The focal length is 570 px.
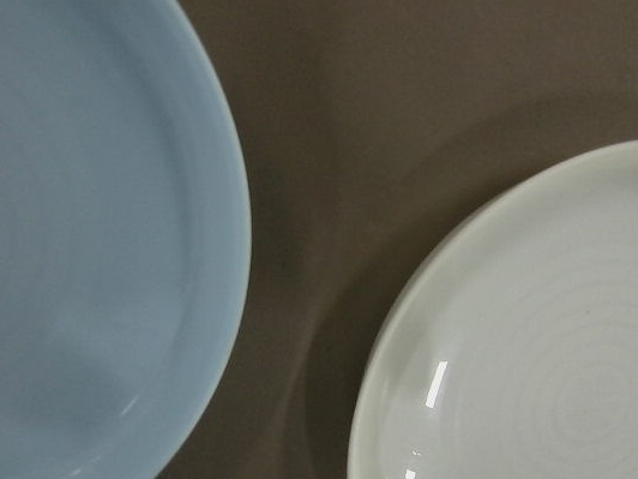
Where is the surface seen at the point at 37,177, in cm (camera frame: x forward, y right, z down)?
(13.5, -6.6, -1.5)

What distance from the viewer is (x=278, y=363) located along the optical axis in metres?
0.166

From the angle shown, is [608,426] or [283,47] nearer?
[283,47]

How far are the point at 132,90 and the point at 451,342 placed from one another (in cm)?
11.4

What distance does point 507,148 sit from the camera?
0.166 meters

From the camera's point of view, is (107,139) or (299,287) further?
(299,287)

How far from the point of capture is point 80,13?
0.126m

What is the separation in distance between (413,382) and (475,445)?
0.112 feet

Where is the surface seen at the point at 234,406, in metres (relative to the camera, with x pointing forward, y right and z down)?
(0.165, -0.025, 0.048)

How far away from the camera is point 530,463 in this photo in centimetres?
18.8

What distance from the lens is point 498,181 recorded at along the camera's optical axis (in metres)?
0.168

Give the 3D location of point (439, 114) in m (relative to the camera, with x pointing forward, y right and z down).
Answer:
(0.160, 0.034, -0.036)

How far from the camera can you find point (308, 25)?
0.146 metres

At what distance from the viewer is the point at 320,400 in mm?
171

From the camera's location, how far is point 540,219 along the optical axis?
166 millimetres

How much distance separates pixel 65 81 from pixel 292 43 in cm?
5.6

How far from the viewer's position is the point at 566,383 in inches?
7.26

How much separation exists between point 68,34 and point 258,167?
5.4 cm

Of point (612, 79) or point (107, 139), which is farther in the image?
point (612, 79)

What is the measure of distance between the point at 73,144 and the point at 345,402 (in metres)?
0.105

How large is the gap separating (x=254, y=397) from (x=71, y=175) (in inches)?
3.13
